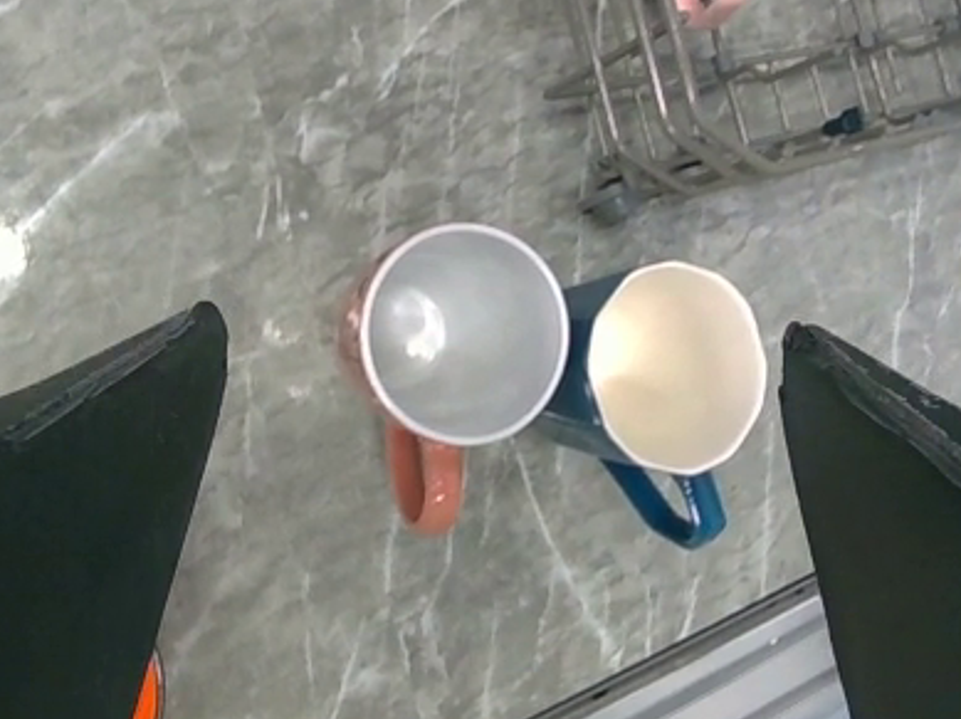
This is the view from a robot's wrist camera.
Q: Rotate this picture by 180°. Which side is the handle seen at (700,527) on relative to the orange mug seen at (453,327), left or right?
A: Left.
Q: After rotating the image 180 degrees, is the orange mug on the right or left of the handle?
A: Right.
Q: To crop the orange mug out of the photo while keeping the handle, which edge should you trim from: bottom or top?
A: Top.
